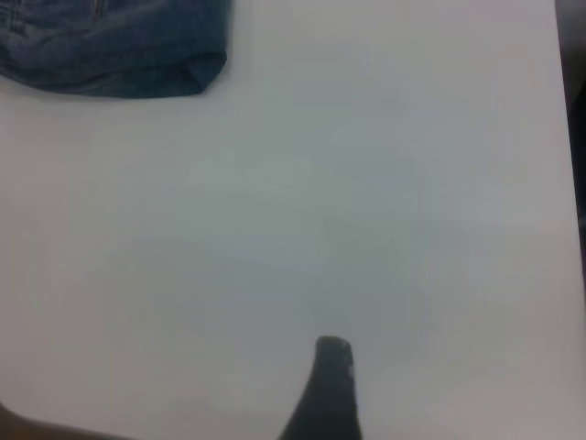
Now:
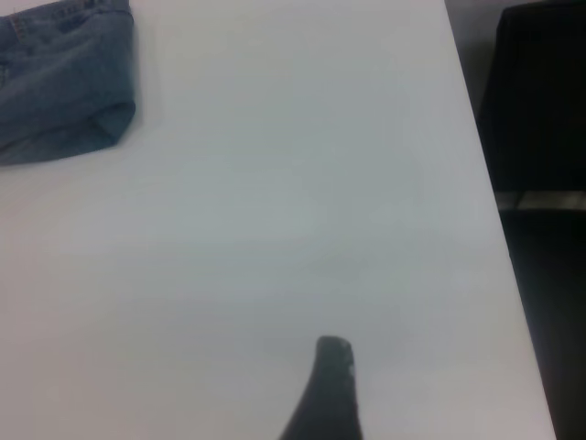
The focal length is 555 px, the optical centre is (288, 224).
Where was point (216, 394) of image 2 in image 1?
[265, 354]
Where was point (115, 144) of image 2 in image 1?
[201, 92]
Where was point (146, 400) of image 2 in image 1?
[199, 346]
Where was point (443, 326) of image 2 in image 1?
[503, 331]
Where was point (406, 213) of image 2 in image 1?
[483, 209]
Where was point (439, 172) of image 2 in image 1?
[524, 174]
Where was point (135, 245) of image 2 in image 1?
[207, 195]
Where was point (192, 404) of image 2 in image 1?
[241, 359]
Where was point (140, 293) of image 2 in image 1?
[206, 243]
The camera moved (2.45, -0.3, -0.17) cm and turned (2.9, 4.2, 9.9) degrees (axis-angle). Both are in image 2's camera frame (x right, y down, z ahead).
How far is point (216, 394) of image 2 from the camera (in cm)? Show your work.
Same point in image 1: (265, 354)
Lens distortion: small
Corrected for the turn = (265, 354) rotated by (-2.9, -4.2, -9.9) degrees = (249, 390)
Shift in x = 249 - 216 = 33 px
Pixels from centre = 249 - 288 = -39 px
Depth = (focal length * move right - pixels from centre * move ahead) / shift = (555 * 2.45 - (-39) * (-0.17)) / 33 = (1359.75 - 6.63) / 33 = 1353.12 / 33 = 41.0 cm
